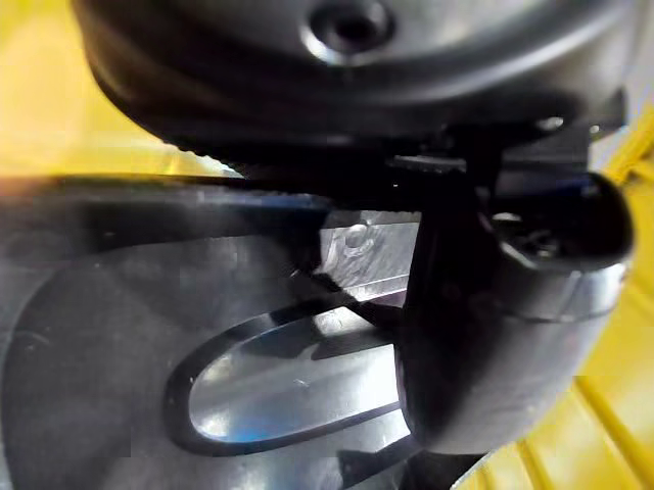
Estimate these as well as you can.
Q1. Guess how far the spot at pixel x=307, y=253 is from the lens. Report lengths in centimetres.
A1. 10.2cm.

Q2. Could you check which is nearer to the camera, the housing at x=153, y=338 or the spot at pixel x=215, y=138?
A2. The spot at pixel x=215, y=138.

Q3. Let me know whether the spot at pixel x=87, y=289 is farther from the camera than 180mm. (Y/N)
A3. N.

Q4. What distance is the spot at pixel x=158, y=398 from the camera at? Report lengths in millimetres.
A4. 119mm.

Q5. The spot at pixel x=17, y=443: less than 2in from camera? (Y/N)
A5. N.

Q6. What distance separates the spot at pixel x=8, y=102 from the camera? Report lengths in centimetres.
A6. 12.3cm.

